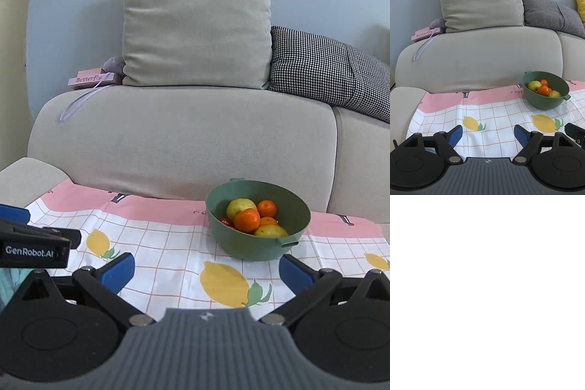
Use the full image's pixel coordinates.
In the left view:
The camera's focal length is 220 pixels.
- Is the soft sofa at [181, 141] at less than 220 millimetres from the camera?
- no
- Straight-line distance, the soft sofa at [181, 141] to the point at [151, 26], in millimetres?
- The distance separating the soft sofa at [181, 141] and the point at [151, 26] is roughly 354 millimetres.
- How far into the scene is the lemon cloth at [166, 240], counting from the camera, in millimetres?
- Along the camera's viewing axis, the lemon cloth at [166, 240] is 406 millimetres out.
